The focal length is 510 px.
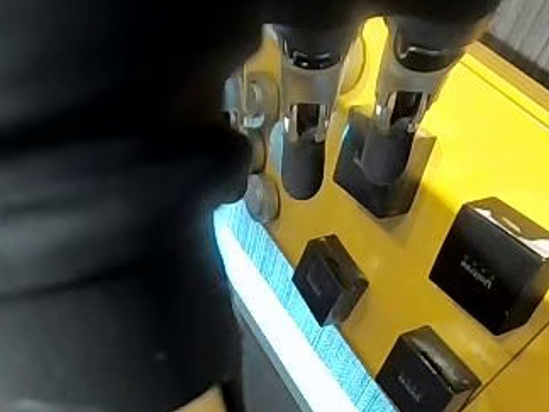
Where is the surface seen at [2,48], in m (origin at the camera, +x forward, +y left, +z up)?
(0.048, 0.024, 0.014)

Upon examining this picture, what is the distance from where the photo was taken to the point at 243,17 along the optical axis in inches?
2.28

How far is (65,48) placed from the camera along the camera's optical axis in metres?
0.049

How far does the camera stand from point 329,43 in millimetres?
112

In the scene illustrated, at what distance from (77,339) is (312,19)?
55 millimetres

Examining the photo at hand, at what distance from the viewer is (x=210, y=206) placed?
64 mm

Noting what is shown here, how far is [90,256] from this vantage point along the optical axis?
0.056 meters

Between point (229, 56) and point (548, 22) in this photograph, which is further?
point (548, 22)

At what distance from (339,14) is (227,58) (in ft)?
0.085

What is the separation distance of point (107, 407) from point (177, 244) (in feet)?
0.077

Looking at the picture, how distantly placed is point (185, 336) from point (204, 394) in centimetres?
1.0

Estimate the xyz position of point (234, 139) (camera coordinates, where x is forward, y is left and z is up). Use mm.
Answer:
(64, 5, 8)

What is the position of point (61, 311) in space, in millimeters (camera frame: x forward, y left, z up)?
(58, 25, -12)

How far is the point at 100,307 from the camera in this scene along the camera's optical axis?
59 millimetres

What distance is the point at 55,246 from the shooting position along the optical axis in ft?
0.179

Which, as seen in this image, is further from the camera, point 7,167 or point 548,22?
point 548,22

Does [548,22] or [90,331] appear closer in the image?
[90,331]

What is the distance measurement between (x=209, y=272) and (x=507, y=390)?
529 millimetres

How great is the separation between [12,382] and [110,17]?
0.044m

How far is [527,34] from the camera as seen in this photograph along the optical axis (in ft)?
2.152

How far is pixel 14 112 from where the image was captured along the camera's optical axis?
0.165ft
